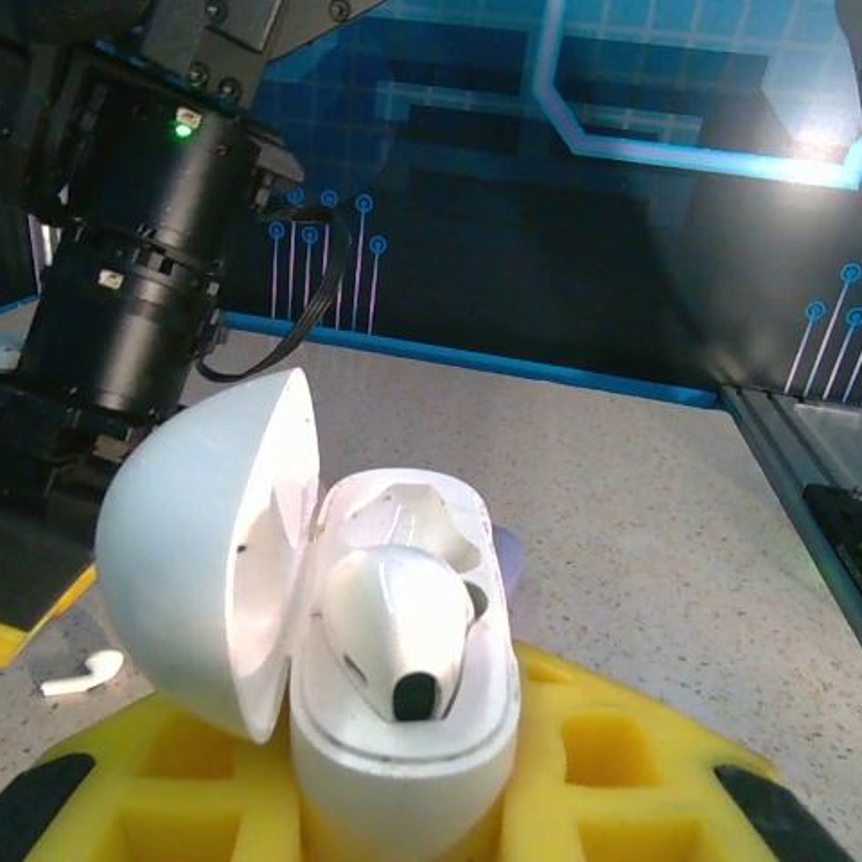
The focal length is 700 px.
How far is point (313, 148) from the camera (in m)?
0.695
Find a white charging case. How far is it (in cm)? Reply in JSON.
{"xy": [410, 744], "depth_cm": 5.6}
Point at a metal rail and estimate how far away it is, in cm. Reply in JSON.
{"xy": [809, 528], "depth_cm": 45.9}
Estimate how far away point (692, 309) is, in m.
0.680
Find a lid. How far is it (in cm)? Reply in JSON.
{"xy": [203, 541], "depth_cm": 6.0}
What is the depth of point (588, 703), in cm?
7.1
